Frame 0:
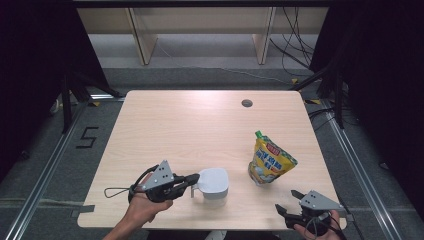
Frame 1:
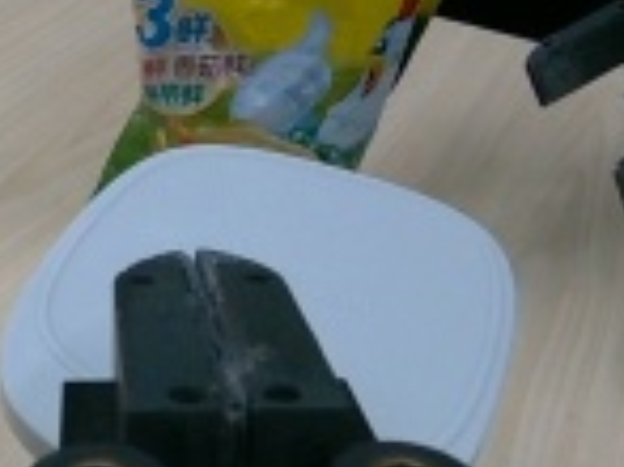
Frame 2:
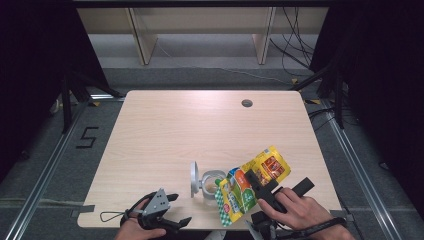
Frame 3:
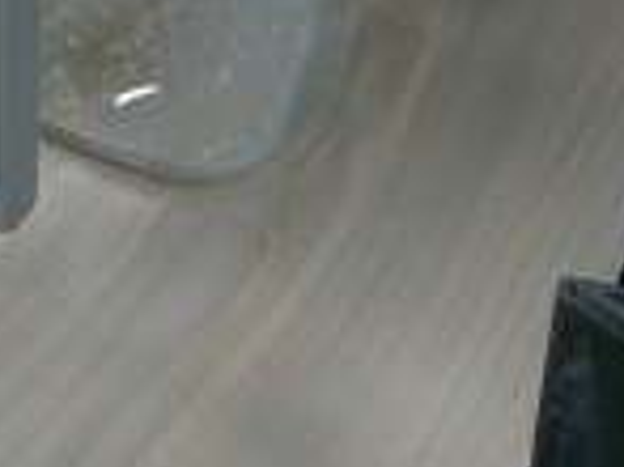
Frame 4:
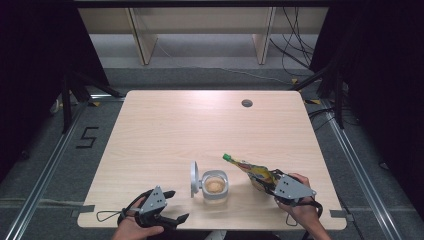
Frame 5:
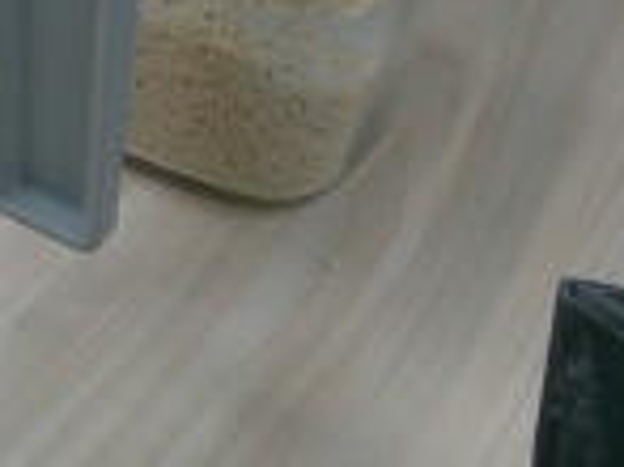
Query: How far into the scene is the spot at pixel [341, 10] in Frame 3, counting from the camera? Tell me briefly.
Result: About 6.5 inches from the camera.
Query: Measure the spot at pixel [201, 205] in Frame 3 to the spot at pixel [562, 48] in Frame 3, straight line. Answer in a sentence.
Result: I'd say 3.8 inches.
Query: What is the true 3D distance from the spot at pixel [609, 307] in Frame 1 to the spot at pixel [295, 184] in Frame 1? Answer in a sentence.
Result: I get 8.2 inches.
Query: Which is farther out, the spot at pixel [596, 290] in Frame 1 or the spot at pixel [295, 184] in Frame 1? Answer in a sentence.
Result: The spot at pixel [596, 290] in Frame 1 sits farther back.
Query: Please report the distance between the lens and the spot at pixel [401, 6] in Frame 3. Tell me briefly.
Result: Looks like 8.6 inches.
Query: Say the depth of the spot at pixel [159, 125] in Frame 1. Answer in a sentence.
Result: It's 12.2 inches away.
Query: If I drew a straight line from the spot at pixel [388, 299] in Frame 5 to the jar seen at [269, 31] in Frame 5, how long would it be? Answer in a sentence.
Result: They're about 2.1 inches apart.
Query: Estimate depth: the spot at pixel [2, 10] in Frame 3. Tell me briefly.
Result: Around 4.2 inches.
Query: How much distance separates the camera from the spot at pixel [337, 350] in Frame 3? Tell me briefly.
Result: 6.2 inches, roughly.
